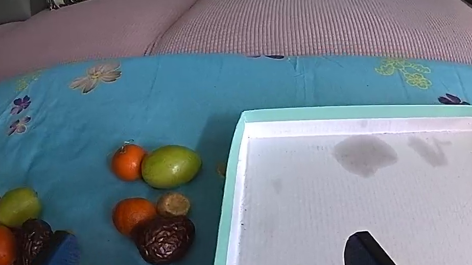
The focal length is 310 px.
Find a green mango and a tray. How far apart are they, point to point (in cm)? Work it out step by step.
Green mango: at (167, 167), depth ≈ 25.6 cm
Tray: at (451, 188), depth ≈ 20.5 cm
Offset in the image plane ≈ 23.9 cm
Depth offset = 25.6 - 20.5 = 5.1 cm
Total distance = √(offset in the image plane² + depth offset²) = √(23.9² + 5.1²) = 24.4 cm
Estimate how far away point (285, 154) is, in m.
0.270
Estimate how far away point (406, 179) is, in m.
0.224
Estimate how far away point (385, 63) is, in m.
0.349
